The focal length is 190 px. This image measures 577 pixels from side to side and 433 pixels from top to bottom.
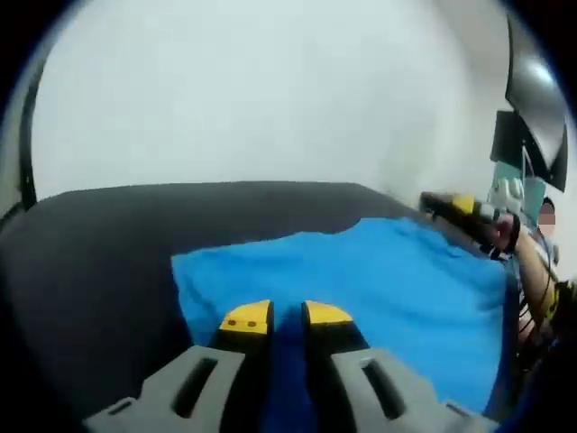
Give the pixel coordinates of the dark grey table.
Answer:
[99,262]

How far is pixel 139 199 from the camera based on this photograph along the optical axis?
11.50 inches

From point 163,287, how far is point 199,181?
379 mm

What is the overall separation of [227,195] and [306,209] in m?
0.167

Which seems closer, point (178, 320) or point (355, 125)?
point (178, 320)

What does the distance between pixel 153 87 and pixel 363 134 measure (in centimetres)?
69.2

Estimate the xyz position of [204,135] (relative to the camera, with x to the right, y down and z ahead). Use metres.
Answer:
(-0.221, -0.204, 0.411)

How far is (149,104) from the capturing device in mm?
298

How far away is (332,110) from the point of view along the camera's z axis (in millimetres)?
533

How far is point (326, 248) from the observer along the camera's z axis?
0.750ft

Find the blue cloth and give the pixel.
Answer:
(378,280)

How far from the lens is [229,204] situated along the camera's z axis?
340 mm

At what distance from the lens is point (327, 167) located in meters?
0.634

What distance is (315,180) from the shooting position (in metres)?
0.635

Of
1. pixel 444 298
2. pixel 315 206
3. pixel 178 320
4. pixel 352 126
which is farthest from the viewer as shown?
pixel 352 126

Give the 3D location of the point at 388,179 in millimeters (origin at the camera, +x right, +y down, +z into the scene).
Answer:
(454, -182, 815)

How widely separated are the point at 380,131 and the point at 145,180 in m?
0.826

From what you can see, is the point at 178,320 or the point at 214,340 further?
the point at 178,320

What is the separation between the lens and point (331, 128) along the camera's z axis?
0.566 m
